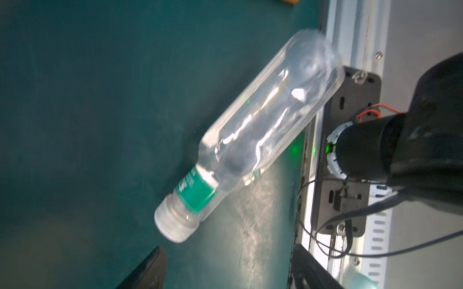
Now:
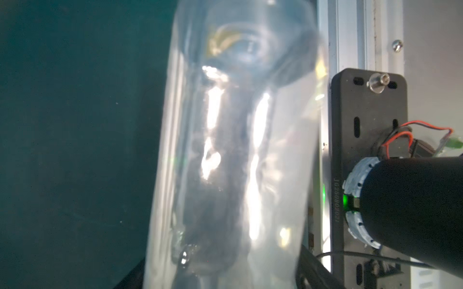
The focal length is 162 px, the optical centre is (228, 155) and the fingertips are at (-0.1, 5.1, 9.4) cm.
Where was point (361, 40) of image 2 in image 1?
[354, 48]
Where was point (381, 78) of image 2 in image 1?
[361, 74]
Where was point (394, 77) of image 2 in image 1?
[372, 75]
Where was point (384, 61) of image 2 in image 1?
[368, 64]
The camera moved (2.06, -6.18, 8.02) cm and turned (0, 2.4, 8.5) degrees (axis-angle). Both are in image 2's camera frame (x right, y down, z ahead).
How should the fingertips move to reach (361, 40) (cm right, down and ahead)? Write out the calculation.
In image 1: (354, 48)
Lens distortion: small
With the camera's turn undone = (354, 48) rotated by (0, -2.4, -8.5) degrees = (327, 35)
Shift in x = 327 - 361 = -34 px
Pixels from centre = 327 - 228 = 99 px
Depth = (focal length * move right - pixels from centre * move ahead) / shift = (162 * 2.06 - 99 * 8.02) / (-34) = (333.72 - 793.98) / (-34) = -460.26 / (-34) = 13.5 cm
Right of the camera ≈ 11.1 cm
Down from the camera ≈ -9.0 cm
From the fingertips = (right, down, depth) - fingertips = (11.1, -9.0, 13.5) - (-0.1, 5.1, 9.4) = (11.2, -14.1, 4.1) cm
Between the fingers? no
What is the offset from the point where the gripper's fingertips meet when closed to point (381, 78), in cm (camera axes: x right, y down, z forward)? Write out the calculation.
In image 1: (361, 74)
Lens distortion: small
With the camera's turn undone = (361, 74) rotated by (0, -2.4, -8.5) degrees = (337, 59)
Shift in x = 337 - 381 = -44 px
Pixels from centre = 337 - 228 = 109 px
Depth = (focal length * move right - pixels from centre * move ahead) / shift = (162 * 2.06 - 109 * 8.02) / (-44) = (333.72 - 874.18) / (-44) = -540.46 / (-44) = 12.3 cm
Right of the camera ≈ 11.6 cm
Down from the camera ≈ -5.5 cm
From the fingertips = (right, down, depth) - fingertips = (11.6, -5.5, 12.3) - (-0.1, 5.1, 9.4) = (11.7, -10.6, 2.9) cm
Between the fingers? no
